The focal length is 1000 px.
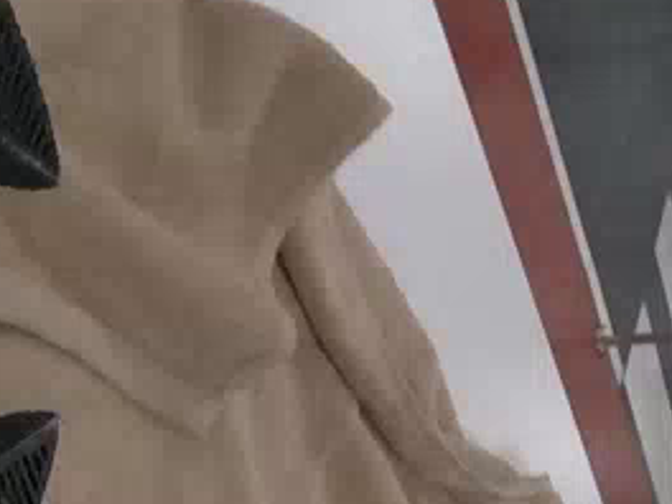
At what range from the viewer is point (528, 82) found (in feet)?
10.846

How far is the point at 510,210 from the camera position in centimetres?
304.2

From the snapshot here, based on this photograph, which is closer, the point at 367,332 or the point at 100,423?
the point at 100,423

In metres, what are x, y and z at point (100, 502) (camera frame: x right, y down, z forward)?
(-0.080, 0.086, 0.345)

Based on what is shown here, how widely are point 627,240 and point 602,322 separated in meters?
0.601

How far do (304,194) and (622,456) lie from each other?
372.4 centimetres

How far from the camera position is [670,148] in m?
5.194

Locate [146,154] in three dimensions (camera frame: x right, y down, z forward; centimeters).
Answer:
(-6.8, -3.5, 36.9)

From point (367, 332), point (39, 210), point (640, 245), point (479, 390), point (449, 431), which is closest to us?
point (39, 210)

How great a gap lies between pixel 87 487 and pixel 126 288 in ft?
0.223

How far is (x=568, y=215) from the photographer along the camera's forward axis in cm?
355.9

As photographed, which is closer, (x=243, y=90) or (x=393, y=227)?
(x=243, y=90)

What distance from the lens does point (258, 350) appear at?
376mm

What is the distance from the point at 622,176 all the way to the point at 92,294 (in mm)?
4142

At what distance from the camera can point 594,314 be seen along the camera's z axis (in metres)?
3.729

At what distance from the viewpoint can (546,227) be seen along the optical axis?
3.318m

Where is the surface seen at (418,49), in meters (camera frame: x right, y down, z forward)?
(0.051, -0.123, 0.616)

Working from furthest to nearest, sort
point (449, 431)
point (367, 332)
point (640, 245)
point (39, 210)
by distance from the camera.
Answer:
1. point (640, 245)
2. point (449, 431)
3. point (367, 332)
4. point (39, 210)

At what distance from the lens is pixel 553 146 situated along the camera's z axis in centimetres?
348.5

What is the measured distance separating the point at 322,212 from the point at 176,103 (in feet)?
0.336

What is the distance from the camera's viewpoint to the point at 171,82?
0.376 meters

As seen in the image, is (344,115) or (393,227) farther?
(393,227)

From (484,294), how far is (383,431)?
0.201 m
